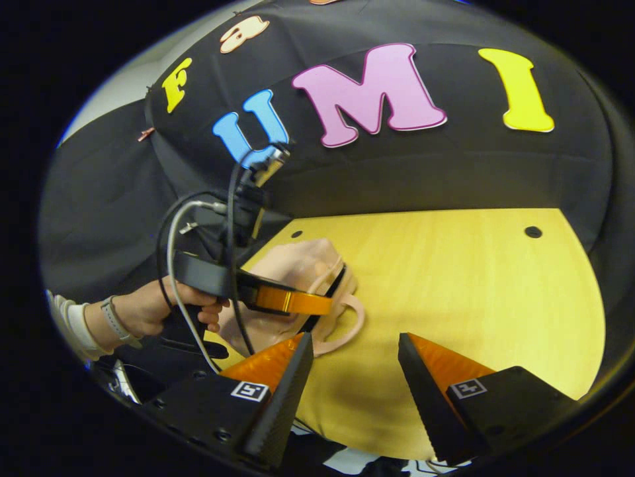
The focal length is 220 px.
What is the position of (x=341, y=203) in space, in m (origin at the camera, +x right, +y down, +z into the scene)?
(0.089, -0.150, 0.790)

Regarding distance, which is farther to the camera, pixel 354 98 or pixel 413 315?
pixel 354 98

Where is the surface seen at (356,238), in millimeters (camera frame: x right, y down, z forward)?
(132, 1, 704)

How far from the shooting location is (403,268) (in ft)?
1.619

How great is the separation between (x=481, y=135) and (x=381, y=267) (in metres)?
0.500

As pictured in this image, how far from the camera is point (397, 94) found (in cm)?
39.5

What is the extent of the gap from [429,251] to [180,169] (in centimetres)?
113.8

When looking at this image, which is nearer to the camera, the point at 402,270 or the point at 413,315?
the point at 413,315

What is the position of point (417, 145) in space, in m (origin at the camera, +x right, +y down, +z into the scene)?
(0.263, -0.294, 0.482)

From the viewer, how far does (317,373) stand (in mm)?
333

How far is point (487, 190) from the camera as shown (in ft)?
1.531

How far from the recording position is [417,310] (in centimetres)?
37.1

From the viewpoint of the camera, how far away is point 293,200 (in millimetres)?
883

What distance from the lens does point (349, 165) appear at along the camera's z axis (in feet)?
2.091

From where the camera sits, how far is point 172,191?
2.615ft

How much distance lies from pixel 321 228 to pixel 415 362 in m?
0.811

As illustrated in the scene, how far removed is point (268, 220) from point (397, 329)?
0.861 metres

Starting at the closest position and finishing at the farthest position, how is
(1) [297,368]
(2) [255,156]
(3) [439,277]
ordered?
(1) [297,368]
(3) [439,277]
(2) [255,156]

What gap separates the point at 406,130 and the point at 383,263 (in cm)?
41.9

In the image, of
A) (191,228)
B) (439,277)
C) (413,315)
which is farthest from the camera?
(191,228)

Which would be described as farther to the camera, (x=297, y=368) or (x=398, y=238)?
(x=398, y=238)

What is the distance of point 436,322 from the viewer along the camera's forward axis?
325mm

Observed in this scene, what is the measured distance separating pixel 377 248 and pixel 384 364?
389 millimetres
